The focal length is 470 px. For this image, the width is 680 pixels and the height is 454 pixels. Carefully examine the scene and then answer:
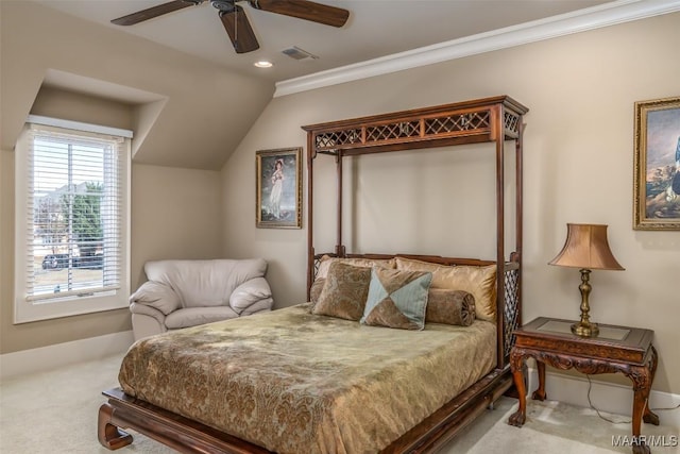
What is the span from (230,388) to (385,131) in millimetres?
2440

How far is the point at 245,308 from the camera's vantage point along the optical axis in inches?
185

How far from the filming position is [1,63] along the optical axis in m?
3.52

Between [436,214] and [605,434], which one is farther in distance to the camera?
[436,214]

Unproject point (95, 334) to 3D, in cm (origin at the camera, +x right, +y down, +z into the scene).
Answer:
(-245, 107, 472)

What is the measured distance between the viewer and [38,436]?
2902 mm

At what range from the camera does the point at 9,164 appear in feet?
13.4

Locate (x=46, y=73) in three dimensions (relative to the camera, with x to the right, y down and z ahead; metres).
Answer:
(-2.38, -1.24, 3.82)

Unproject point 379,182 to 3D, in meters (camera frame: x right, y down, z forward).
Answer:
(0.38, -0.43, 4.53)

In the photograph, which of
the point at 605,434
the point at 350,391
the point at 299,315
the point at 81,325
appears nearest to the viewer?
the point at 350,391

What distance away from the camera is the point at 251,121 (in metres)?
5.51

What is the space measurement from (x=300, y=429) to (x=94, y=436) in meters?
1.72

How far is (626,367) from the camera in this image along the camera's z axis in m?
2.72

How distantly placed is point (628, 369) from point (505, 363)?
2.88ft

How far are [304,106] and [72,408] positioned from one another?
11.4 ft

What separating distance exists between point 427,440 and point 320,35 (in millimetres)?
3072

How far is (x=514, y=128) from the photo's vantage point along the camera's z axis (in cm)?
362

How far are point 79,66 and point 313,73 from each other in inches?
84.2

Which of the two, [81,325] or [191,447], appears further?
[81,325]

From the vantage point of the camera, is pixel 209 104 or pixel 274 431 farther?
pixel 209 104

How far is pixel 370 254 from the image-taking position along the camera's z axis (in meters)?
4.47

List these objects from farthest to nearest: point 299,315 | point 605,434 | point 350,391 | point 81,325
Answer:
point 81,325 → point 299,315 → point 605,434 → point 350,391

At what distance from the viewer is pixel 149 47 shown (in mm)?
4059
